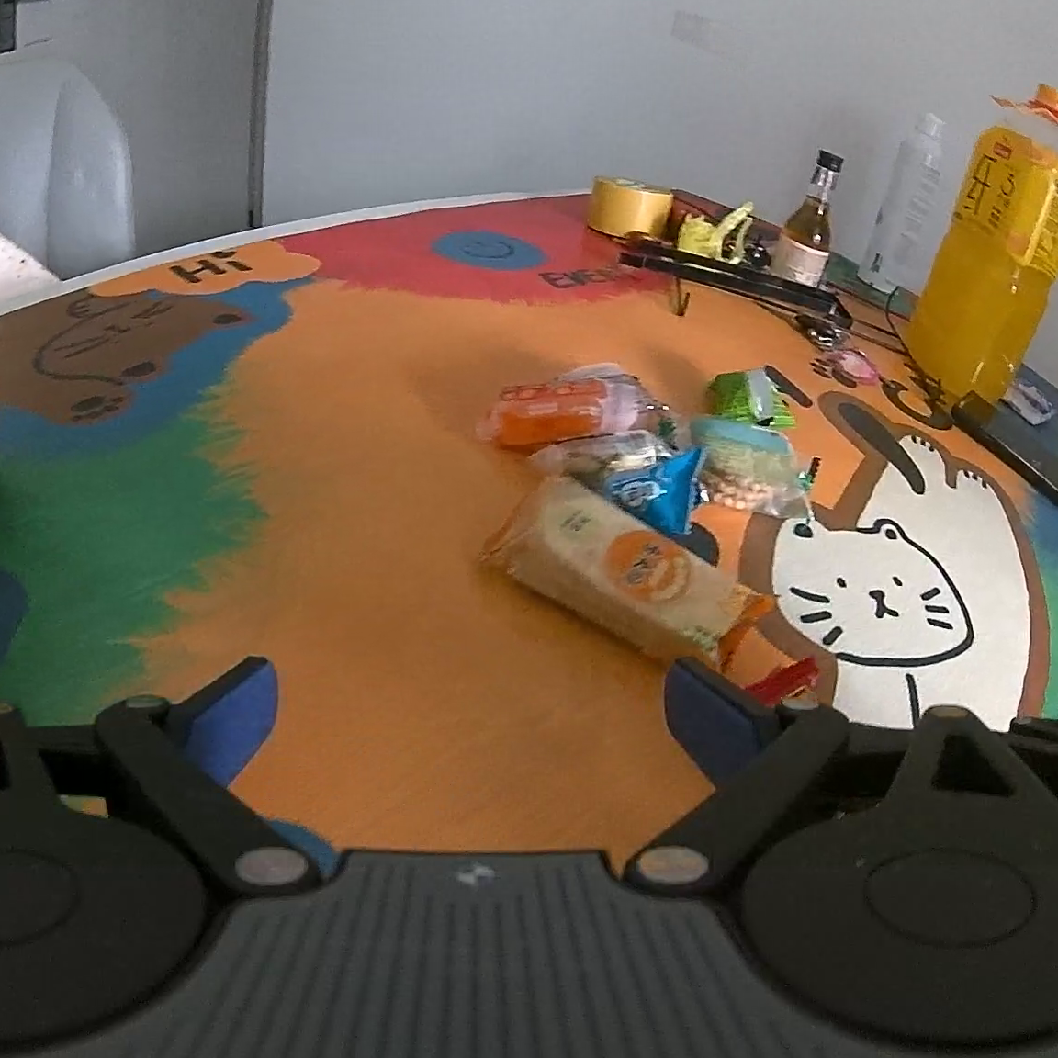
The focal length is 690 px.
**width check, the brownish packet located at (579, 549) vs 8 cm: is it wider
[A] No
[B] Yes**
[A] No

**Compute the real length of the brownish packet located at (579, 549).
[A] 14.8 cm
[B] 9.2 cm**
[B] 9.2 cm

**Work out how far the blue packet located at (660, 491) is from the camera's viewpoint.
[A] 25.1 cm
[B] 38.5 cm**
[A] 25.1 cm

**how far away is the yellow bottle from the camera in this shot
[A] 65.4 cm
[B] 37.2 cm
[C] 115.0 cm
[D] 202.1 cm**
[B] 37.2 cm

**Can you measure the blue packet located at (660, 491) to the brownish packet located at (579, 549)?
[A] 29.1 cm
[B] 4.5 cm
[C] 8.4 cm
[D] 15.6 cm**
[B] 4.5 cm

